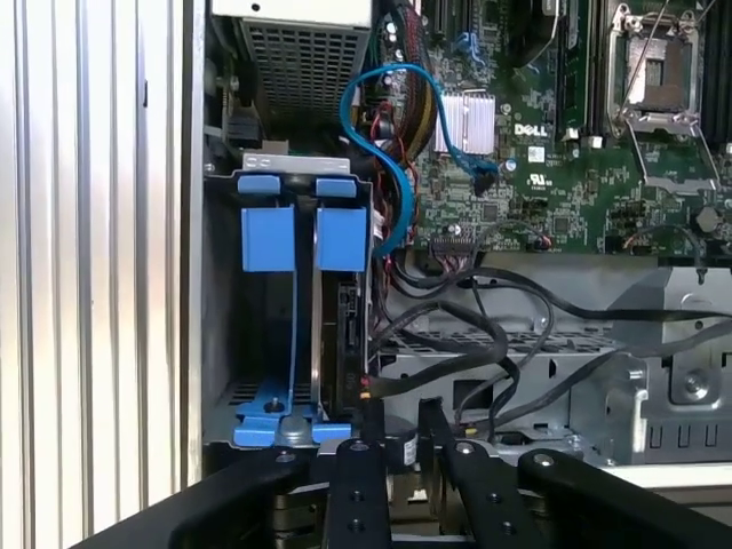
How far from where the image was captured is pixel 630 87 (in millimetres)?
330

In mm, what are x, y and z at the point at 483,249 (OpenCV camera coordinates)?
(89, -23, 342)

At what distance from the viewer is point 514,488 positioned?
9.6cm

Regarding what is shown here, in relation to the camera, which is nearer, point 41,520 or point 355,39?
point 355,39

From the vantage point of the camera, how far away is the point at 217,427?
0.196m

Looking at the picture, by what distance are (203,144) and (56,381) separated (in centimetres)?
24.7

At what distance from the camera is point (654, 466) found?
0.201m

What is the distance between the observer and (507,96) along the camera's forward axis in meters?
0.337

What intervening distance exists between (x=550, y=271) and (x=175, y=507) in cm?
33.4

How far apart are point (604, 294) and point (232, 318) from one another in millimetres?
291

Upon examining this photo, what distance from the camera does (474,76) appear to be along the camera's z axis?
332 millimetres

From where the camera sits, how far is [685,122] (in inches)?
13.88

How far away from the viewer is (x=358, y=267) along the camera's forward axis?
19.2 cm

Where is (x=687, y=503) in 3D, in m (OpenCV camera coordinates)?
(0.144, 0.100, 0.200)

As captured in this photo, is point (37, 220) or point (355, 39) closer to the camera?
point (355, 39)

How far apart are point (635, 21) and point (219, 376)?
39.0 cm

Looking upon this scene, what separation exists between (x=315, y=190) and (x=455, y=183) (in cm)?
17.0

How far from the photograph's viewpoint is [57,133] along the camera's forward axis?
31.3cm

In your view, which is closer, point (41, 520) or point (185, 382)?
point (185, 382)

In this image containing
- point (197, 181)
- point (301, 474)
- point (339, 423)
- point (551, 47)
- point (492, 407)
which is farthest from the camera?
point (551, 47)

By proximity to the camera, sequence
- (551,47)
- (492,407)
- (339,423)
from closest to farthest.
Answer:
(339,423), (492,407), (551,47)

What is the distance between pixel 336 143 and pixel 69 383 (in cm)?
25.4

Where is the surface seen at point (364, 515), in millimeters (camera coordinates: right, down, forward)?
(0, 44, 85)
